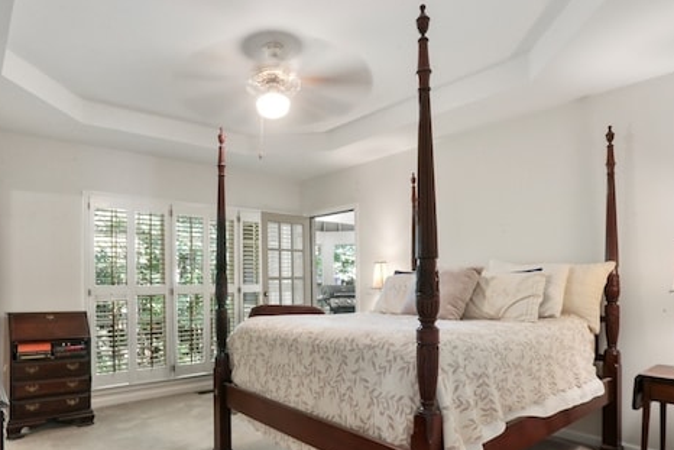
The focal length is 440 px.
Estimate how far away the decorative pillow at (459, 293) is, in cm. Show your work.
Edges: (458, 268), (458, 319)
Physical size ~ 34.9 cm
Size in pixels = 319 - 268 = 51 px
Distance = focal length * physical size / size in pixels = 440 * 34.9 / 51 = 301.1 cm
